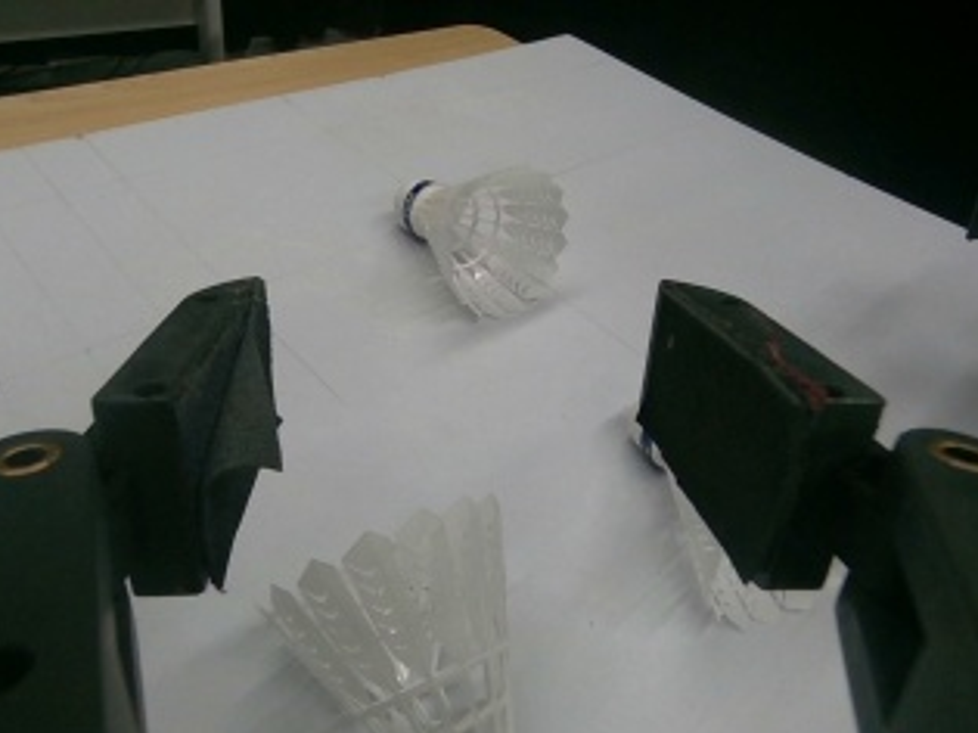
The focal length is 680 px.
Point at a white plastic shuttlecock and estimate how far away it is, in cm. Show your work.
Position in the image: (389, 622)
Edges: (281, 632), (505, 620)
Apparent size = √((505 − 281)² + (632 − 620)²) = 224 px
Real size ≈ 4.9 cm
Distance from the camera = focal length × real size ÷ apparent size = 680 × 4.9 ÷ 224 = 14.9 cm
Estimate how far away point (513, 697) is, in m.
0.18
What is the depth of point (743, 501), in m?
0.09
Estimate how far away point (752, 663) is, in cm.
19.5
